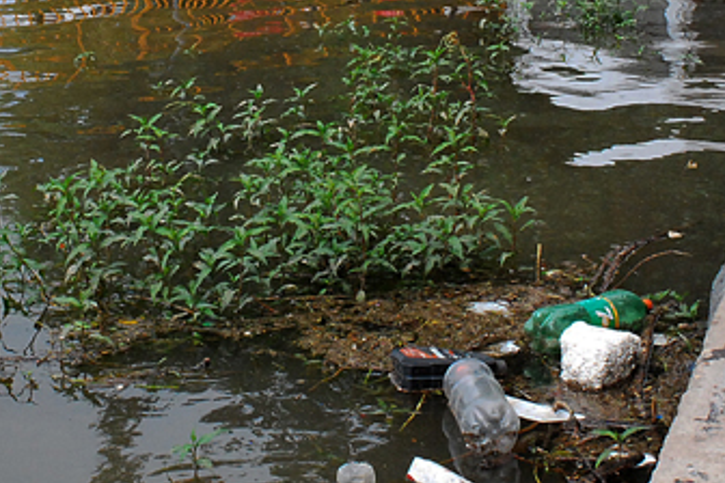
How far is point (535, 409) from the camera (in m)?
3.387
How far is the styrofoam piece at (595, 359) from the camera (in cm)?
352.7
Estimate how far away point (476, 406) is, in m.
3.297
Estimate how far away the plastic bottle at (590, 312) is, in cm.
377.0
